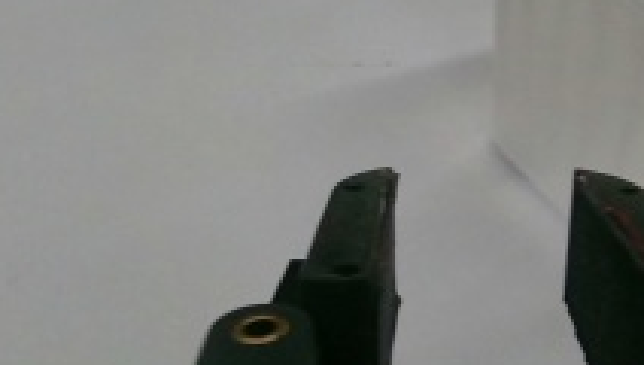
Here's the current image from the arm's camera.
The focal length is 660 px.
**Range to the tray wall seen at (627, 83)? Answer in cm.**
~16.1 cm

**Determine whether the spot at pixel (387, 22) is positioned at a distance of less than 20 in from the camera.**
Yes

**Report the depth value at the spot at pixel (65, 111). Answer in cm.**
~28.1 cm

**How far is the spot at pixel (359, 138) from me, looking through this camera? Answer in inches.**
~10.1 in

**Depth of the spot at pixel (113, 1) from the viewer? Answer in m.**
~0.344 m

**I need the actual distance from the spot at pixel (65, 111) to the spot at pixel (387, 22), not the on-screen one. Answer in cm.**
~14.6 cm

